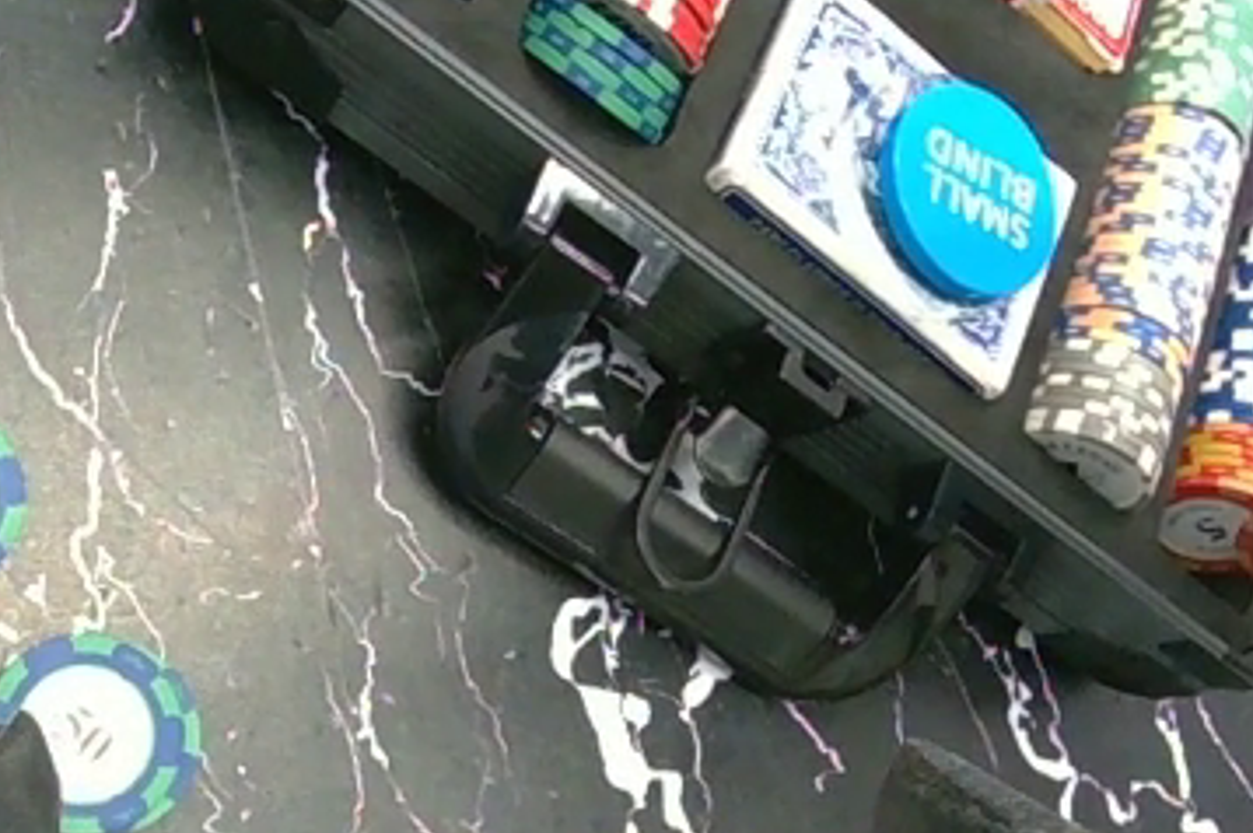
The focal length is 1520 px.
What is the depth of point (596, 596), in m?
0.365
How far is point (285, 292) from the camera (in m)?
0.340
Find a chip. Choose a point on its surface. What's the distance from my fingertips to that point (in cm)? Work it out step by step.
Where the fingertips would meet: pixel (452, 766), depth ≈ 14.9 cm
Chip: pixel (106, 701), depth ≈ 30.1 cm
Ahead = object depth - fingertip depth = 30.1 - 14.9 = 15.2 cm
Right of the fingertips ≈ -7.1 cm
Down from the fingertips ≈ 0.5 cm
Distance = sqrt(ahead^2 + right^2 + down^2) = sqrt(15.2^2 + (-7.1)^2 + 0.5^2) = 16.8 cm
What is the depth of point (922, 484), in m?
0.361
